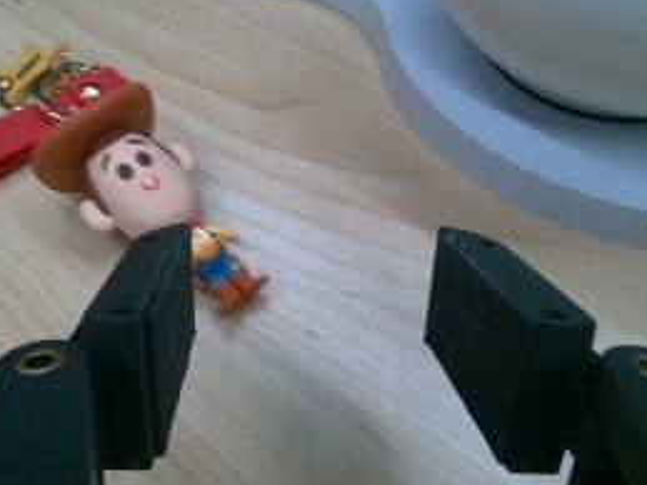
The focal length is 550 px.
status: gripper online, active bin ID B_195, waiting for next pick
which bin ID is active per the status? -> The active bin ID is B_195.
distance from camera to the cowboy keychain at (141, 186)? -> ~0.139m
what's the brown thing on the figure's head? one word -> Hat
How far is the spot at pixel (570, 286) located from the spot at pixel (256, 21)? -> ~0.150m
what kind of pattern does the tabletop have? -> It has a light wood grain with wavy streaks.
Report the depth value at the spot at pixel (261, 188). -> ~0.169m
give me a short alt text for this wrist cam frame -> A toy figure on a red strap lies on a wooden surface between two dark gripper jaws, near a pale blue-grey base.
